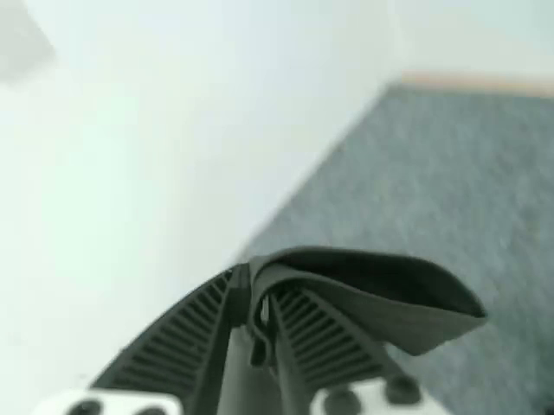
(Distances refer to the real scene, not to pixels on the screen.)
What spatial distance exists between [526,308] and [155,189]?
0.430 meters

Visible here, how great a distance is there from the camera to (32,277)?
1.399 feet

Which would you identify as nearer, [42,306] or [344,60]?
[42,306]

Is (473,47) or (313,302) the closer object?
(313,302)

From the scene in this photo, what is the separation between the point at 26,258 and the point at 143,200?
0.451 ft

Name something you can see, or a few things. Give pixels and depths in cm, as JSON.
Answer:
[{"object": "white wall", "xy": [130, 130], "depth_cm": 45.4}]

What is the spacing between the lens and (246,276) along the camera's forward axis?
12.5 cm

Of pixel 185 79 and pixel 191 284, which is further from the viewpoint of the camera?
pixel 191 284

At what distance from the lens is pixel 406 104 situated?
2.273 feet

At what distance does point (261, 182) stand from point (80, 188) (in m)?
0.254

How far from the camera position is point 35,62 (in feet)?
1.249

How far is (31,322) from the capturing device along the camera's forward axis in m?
0.432

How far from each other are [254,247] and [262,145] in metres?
0.154

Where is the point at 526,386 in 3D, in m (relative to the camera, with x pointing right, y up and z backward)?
(0.218, -0.155, -0.339)

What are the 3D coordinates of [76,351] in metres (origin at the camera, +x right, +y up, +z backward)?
(-0.235, -0.169, -0.463)

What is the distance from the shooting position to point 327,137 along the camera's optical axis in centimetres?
66.4

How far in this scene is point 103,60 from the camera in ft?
1.363

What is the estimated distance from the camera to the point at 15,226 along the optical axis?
40.4cm
